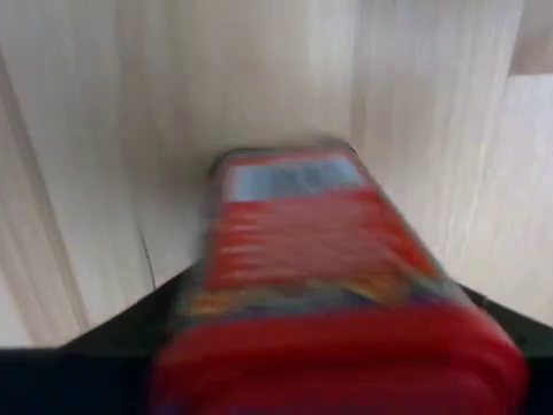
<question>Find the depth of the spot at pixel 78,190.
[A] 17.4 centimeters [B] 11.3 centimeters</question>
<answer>B</answer>
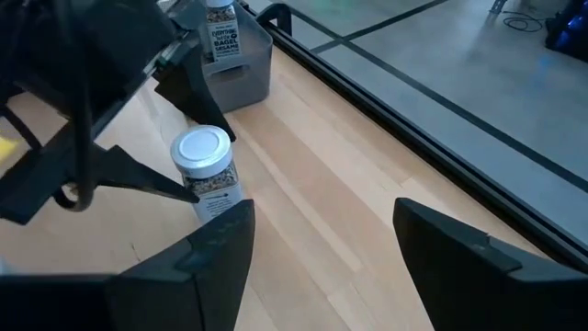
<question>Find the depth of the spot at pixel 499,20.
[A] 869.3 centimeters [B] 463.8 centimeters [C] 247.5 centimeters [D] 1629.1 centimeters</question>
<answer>C</answer>
